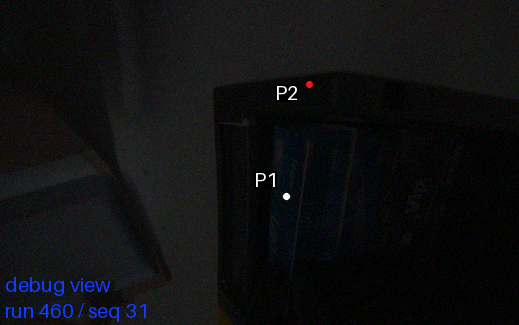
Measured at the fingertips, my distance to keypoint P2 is 0.08 m.
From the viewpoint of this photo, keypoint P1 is 0.08 m away.
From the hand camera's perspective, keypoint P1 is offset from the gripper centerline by 0.04 m up.
